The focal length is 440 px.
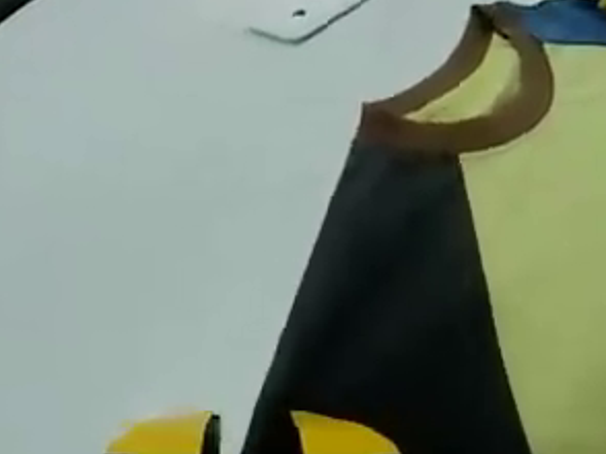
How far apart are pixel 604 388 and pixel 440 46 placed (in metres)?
0.21

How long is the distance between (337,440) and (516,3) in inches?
12.09

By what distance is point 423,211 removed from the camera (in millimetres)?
174

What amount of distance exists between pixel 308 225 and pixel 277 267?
0.02 meters

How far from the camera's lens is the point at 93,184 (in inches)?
9.11

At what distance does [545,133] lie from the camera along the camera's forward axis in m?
0.19

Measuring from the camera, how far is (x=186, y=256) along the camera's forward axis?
0.19 metres

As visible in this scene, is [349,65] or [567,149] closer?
[567,149]

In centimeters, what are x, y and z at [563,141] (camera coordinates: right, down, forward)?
(12.7, -4.0, 18.1)

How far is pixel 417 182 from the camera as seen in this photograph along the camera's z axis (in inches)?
7.24

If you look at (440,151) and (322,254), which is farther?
(440,151)

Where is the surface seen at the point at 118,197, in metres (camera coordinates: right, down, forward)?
(-0.099, -0.016, 0.220)

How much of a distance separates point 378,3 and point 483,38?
91 millimetres

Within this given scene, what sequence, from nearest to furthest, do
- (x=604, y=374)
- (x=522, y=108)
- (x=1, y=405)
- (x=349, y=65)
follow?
(x=604, y=374) → (x=1, y=405) → (x=522, y=108) → (x=349, y=65)

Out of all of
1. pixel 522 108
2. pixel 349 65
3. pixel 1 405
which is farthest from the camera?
pixel 349 65

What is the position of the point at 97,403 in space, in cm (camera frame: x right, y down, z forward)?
(-8.1, 7.2, 15.3)

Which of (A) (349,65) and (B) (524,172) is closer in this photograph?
(B) (524,172)

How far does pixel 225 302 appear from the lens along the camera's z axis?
171 millimetres

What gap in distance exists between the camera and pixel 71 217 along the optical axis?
220mm

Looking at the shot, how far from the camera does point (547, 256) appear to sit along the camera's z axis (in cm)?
15.1

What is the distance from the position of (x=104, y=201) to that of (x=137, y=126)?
0.06 metres

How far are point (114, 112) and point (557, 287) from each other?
0.914ft

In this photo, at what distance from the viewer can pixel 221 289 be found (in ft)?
0.57
